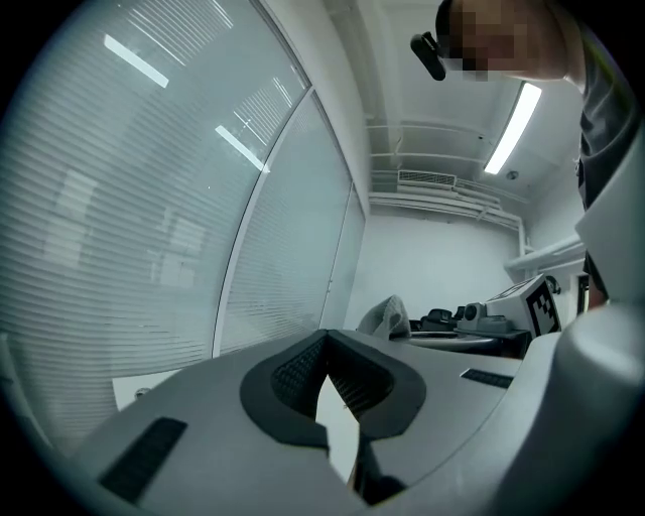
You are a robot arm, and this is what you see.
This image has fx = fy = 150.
> How far is the surface at (401, 237) from me, looking through this camera? Give it in feet.
8.0
> How far is the surface at (359, 268) from me, looking through this camera? Give it in feet.
8.2
> How far is the surface at (224, 285) from me, looking through this camera? Give it in feet.
1.7
> How far is the surface at (293, 313) from me, looking through this camera? Give it in feet.
3.3
> How far is the surface at (416, 223) from me, looking through this camera? Give it in feet.
7.9
> How far is the surface at (355, 325) from me, looking through this camera? Give it in feet.
7.6
> Please compute the straight-line distance between the surface at (293, 313) and the surface at (355, 325). Give it in feet.
5.4
> Depth estimate for the surface at (362, 181), please. Give it in feet.
6.4
